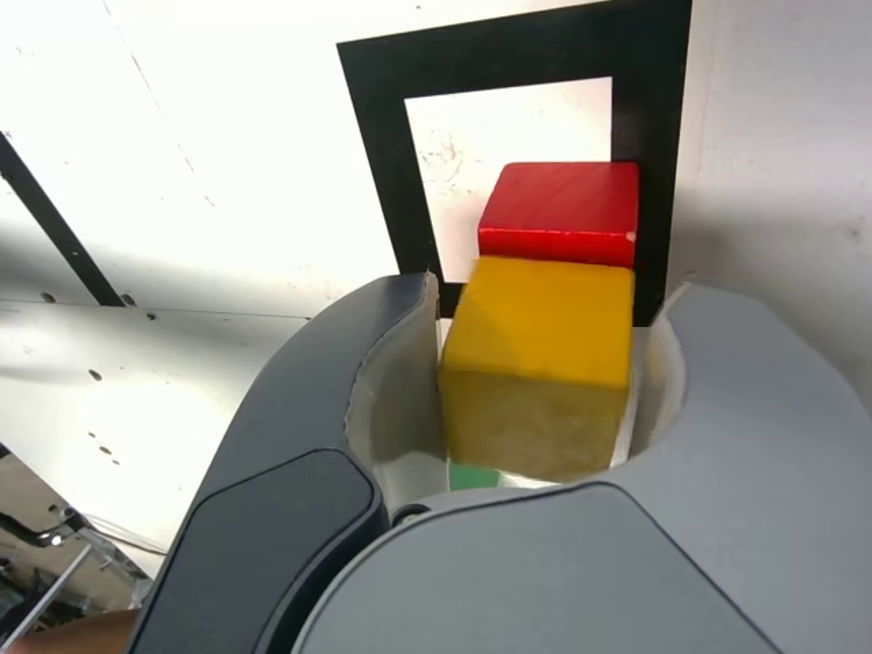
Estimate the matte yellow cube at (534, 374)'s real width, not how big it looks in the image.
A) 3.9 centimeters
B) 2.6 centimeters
A) 3.9 centimeters

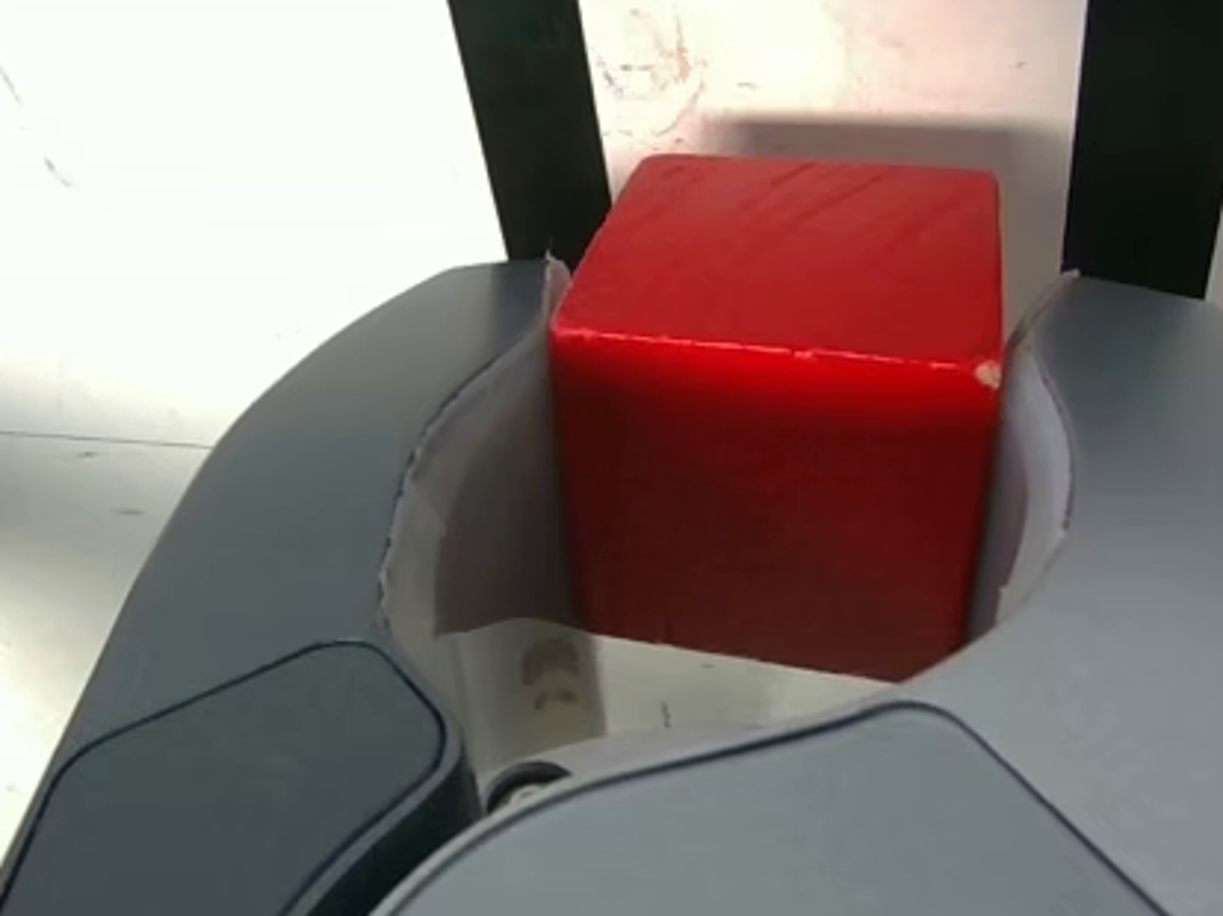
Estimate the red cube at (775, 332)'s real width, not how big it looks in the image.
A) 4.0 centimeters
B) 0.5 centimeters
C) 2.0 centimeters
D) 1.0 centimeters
A) 4.0 centimeters

